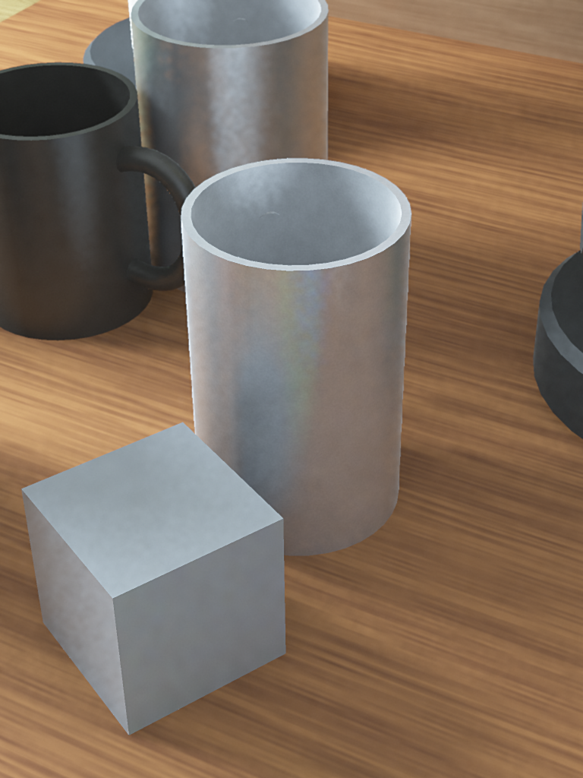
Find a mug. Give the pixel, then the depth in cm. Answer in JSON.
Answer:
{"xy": [301, 339], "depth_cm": 41.7}

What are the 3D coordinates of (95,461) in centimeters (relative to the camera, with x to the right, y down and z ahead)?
(-6.0, 2.2, 42.2)

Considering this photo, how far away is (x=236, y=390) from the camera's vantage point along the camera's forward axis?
0.43m

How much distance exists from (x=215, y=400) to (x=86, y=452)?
0.09 m

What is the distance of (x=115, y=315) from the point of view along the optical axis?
57.8cm

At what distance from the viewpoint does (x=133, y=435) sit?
1.717ft

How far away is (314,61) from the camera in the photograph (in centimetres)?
55.5

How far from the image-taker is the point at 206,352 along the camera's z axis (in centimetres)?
43.7

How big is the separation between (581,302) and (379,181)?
122 mm

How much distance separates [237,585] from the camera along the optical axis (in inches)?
15.88

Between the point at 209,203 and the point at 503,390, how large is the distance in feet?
0.52

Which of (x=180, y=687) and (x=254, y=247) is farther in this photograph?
(x=254, y=247)

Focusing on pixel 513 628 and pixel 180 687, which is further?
pixel 513 628

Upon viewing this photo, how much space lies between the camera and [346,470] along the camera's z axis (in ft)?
1.48

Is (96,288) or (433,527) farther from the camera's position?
(96,288)

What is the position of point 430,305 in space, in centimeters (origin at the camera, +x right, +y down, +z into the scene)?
(5.9, -3.5, 59.4)

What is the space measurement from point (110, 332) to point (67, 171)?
0.253ft

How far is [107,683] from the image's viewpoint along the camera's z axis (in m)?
0.41
